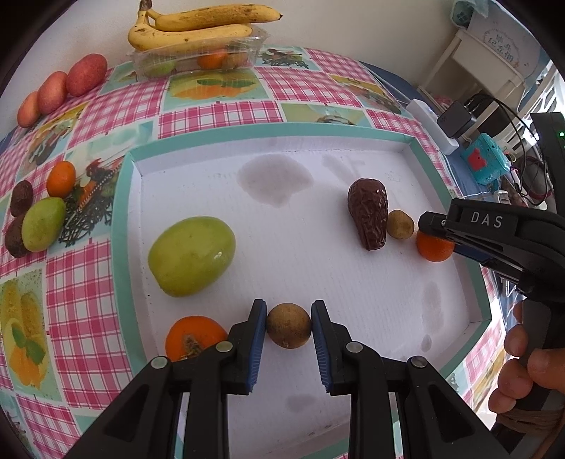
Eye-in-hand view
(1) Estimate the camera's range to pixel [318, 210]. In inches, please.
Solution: 6 in.
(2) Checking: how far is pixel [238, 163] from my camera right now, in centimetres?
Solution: 16 cm.
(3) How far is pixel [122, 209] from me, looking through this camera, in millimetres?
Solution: 103 mm.
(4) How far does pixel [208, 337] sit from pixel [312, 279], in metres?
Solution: 0.07 m.
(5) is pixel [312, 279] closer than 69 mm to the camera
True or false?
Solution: False.
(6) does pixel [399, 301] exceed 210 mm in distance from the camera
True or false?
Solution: False.
